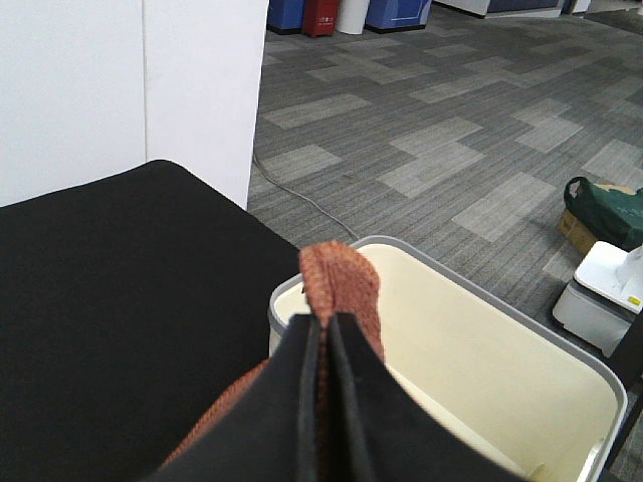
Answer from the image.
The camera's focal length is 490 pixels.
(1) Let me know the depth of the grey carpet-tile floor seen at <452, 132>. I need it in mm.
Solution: roughly 3483 millimetres
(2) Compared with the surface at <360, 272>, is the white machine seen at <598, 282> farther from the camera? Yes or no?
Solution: yes
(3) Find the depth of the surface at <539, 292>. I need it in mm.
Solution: roughly 2139 millimetres
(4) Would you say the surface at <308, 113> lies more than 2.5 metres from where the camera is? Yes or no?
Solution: yes
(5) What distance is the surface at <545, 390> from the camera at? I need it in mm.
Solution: roughly 615 millimetres
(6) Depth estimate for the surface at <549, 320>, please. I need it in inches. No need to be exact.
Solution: roughly 79 inches
